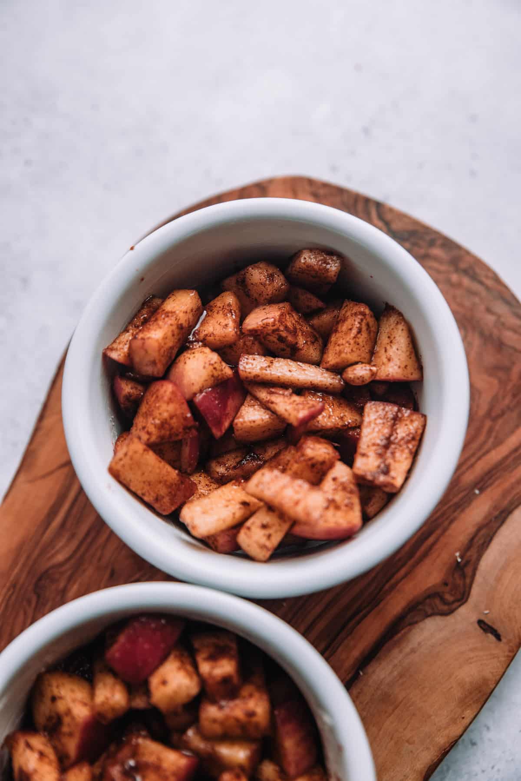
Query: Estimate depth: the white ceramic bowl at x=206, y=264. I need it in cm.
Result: About 29.3 cm.
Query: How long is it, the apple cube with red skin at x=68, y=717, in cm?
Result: About 2.7 cm.
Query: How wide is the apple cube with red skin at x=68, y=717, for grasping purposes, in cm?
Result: About 1.7 cm.
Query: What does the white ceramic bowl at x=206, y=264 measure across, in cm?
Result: About 11.6 cm.
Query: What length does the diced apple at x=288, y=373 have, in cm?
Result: About 3.1 cm.
